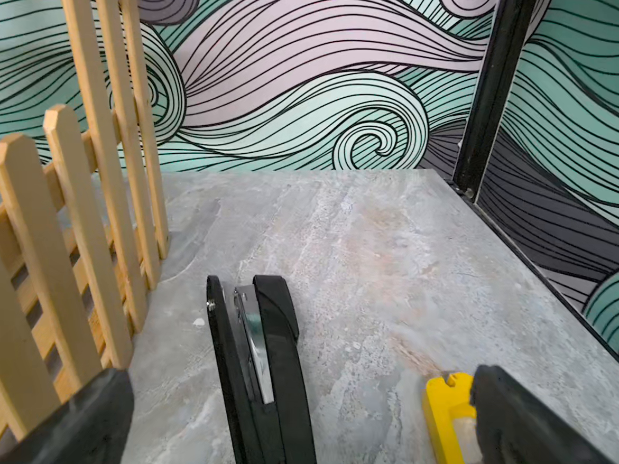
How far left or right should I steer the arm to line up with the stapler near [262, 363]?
Left by 2.1 centimetres.
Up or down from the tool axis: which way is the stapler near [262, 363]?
Down.
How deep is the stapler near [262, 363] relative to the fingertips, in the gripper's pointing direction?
8.8 centimetres.
